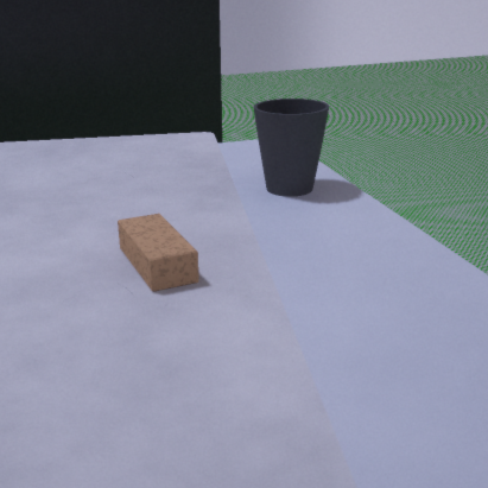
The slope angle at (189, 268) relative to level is 90°.
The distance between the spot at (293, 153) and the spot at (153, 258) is 17.2 cm.
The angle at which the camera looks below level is 23°.
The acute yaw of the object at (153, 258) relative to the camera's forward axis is 24°.
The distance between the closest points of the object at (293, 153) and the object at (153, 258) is 11.2 cm.
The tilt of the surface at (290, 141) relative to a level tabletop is 81°.
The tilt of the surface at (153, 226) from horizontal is 0°.
